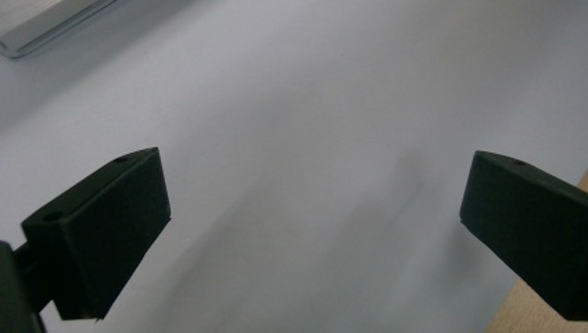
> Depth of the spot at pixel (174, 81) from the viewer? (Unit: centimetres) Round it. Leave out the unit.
15
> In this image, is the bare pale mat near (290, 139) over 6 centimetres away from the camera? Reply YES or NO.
YES
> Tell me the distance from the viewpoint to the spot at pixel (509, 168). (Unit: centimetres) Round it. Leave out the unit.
7
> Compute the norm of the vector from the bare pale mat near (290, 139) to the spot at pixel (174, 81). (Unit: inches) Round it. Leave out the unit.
3
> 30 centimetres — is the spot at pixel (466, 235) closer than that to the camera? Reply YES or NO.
YES
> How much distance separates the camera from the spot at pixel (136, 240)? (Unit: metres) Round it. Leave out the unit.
0.07
